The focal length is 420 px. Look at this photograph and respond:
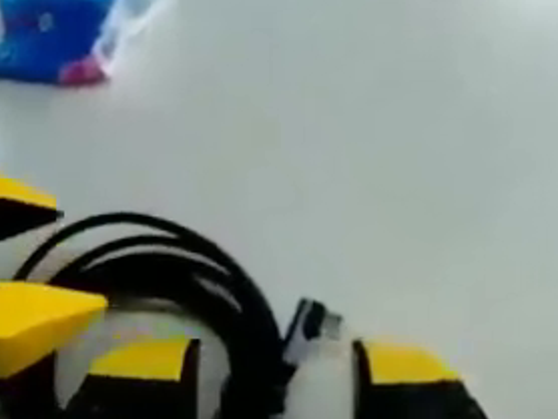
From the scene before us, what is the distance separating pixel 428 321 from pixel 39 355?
13.2 cm

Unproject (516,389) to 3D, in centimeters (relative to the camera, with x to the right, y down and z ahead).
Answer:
(8.4, 6.7, 12.5)

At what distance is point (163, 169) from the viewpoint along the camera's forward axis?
0.633ft

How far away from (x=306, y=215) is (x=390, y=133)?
0.060m

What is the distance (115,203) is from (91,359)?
2.88 inches

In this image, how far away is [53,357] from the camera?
0.143 m

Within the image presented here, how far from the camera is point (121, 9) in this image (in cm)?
22.8

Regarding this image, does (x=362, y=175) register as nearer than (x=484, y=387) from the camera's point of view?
No

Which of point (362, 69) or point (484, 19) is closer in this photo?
point (362, 69)

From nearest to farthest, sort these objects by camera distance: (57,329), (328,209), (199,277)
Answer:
(57,329)
(199,277)
(328,209)

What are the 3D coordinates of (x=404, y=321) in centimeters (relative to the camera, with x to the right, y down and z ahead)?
(4.5, 4.1, 14.5)

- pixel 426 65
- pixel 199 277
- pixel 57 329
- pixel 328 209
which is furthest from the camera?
pixel 426 65

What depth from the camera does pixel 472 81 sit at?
0.208 m

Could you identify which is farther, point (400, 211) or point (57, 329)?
point (400, 211)

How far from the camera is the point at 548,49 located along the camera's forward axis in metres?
0.221

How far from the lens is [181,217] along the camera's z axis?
17.8cm

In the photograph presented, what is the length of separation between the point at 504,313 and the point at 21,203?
185 millimetres

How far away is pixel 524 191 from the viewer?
0.553 feet

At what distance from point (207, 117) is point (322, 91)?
60 mm

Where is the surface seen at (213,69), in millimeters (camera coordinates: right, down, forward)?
(-37, -80, 230)

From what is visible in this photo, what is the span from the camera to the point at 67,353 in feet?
0.479

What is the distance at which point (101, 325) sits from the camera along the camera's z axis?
15.2cm

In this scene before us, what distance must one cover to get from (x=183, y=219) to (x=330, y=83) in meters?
0.105
